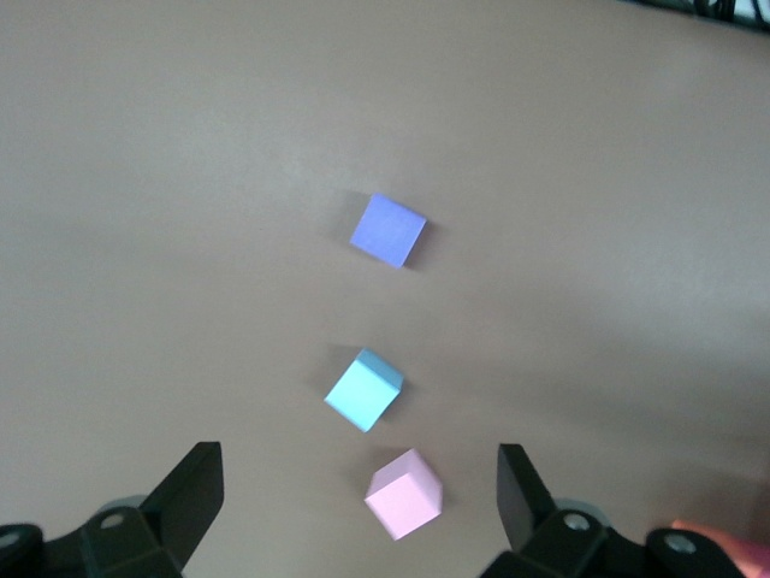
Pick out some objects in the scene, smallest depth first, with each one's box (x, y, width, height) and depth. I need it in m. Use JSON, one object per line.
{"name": "blue cube", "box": [350, 194, 77, 73], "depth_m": 0.496}
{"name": "blue cube", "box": [325, 349, 78, 83], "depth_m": 0.518}
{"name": "pink cube", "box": [365, 449, 77, 90], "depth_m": 0.525}

